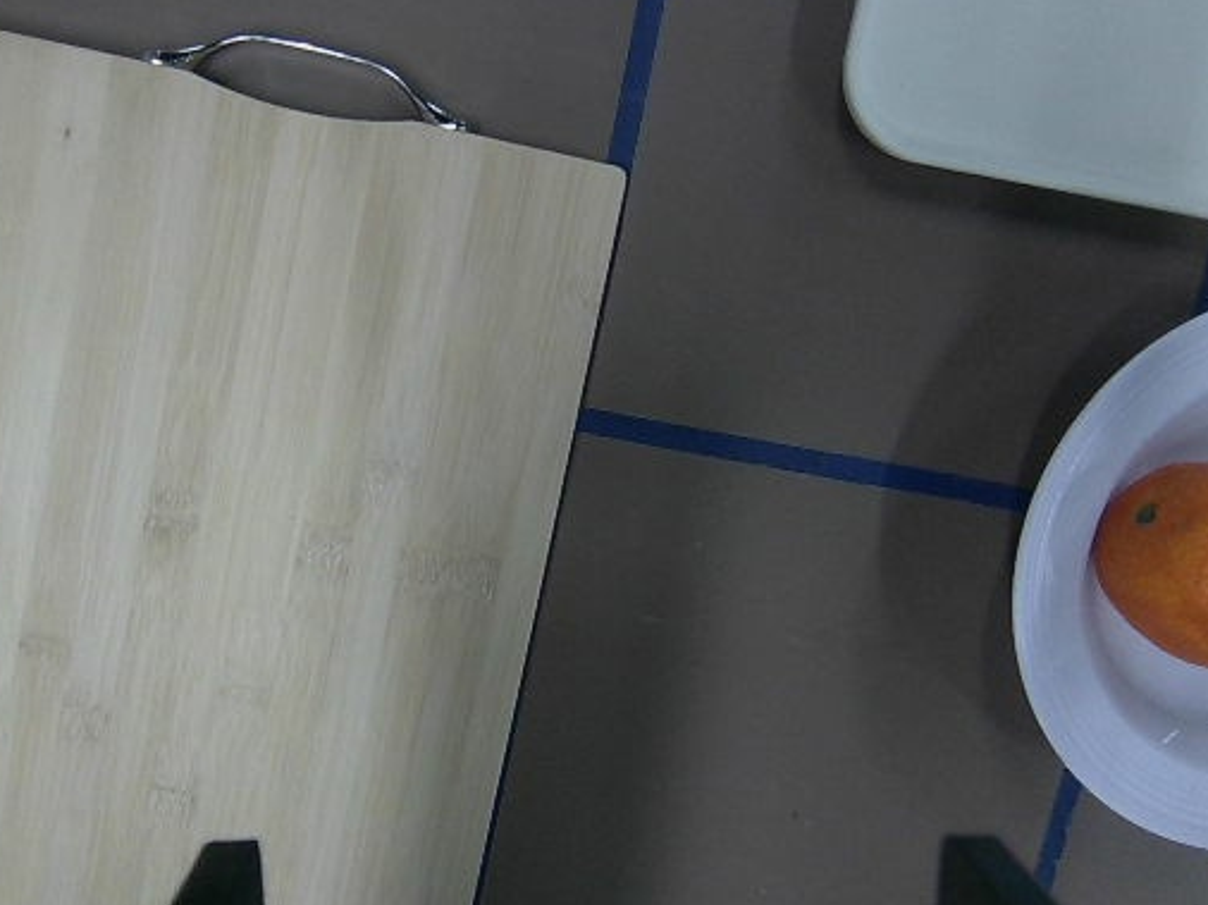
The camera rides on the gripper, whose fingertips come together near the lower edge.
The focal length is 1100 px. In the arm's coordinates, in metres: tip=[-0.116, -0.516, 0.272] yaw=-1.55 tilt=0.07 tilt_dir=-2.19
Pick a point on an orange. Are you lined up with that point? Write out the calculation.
Orange: at (1180, 536)
Spot straight below the gripper: (498, 517)
Offset right in the image ≈ 0.241 m
Offset up in the image ≈ -0.003 m
Image right, in the arm's axes = (cos(yaw), sin(yaw)) = (cos(-1.55), sin(-1.55)) = (0.021, -1.000)
Image up, in the arm's axes = (-sin(yaw), cos(yaw)) = (1.000, 0.021)
Move = offset right × image right + offset up × image up = 0.241 × (0.021, -1.000) + (-0.003) × (1.000, 0.021) = (0.002, -0.241) m
New position = tip + move = (-0.116, -0.516) + (0.002, -0.241) = (-0.114, -0.757) m
Length of the move = √(0.002² + (-0.241)²) = 0.241 m
Lined up (within 0.02 m)? 0.241 ≥ 0.02, so no
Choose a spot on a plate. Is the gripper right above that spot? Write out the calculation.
Plate: at (1159, 734)
Spot straight below the gripper: (498, 517)
Offset right in the image ≈ 0.261 m
Offset up in the image ≈ -0.091 m
Image right, in the arm's axes = (cos(yaw), sin(yaw)) = (cos(-1.55), sin(-1.55)) = (0.021, -1.000)
Image up, in the arm's axes = (-sin(yaw), cos(yaw)) = (1.000, 0.021)
Move = offset right × image right + offset up × image up = 0.261 × (0.021, -1.000) + (-0.091) × (1.000, 0.021) = (-0.086, -0.263) m
New position = tip + move = (-0.116, -0.516) + (-0.086, -0.263) = (-0.202, -0.779) m
Length of the move = √((-0.086)² + (-0.263)²) = 0.277 m
Lined up (within 0.02 m)? 0.277 ≥ 0.02, so no
